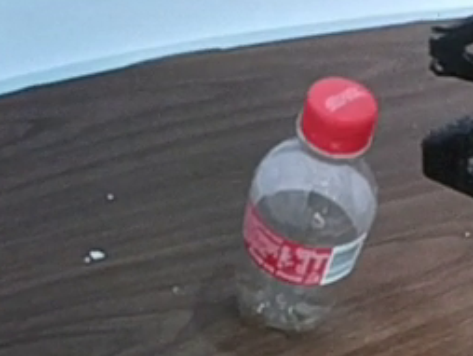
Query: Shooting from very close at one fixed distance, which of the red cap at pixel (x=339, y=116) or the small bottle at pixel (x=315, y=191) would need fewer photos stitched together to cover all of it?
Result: the red cap
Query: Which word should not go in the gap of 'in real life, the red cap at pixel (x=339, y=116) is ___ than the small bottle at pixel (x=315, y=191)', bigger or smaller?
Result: bigger
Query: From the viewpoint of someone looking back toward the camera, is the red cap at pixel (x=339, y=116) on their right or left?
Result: left
